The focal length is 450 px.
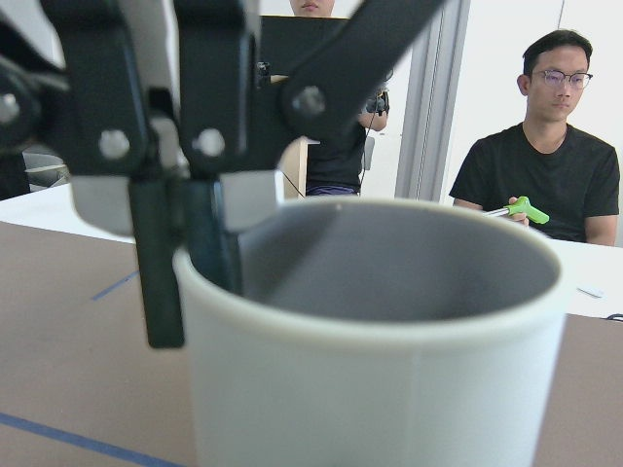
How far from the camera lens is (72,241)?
0.789 metres

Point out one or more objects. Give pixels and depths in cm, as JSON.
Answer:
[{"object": "operator", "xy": [545, 147], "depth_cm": 143.3}]

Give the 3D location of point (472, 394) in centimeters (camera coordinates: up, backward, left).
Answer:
(-2.9, -8.1, -2.9)

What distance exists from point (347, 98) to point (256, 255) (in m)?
0.064

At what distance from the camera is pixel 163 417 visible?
1.329ft

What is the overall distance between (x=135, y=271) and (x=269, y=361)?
664 millimetres

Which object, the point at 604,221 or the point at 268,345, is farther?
the point at 604,221

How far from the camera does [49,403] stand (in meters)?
0.414

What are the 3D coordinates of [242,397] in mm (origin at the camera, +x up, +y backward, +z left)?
(-32, -88, 14)

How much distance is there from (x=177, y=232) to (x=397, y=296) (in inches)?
3.27

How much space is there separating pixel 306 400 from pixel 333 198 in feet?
0.279

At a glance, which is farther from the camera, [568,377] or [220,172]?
[568,377]

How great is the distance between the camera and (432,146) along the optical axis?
22.82 inches

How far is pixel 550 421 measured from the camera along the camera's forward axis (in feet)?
1.405

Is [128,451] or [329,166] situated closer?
[128,451]

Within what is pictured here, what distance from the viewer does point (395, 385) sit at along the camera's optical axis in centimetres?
7.8

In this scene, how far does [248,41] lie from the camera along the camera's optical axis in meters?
0.098

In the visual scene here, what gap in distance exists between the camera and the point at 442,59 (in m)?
0.548
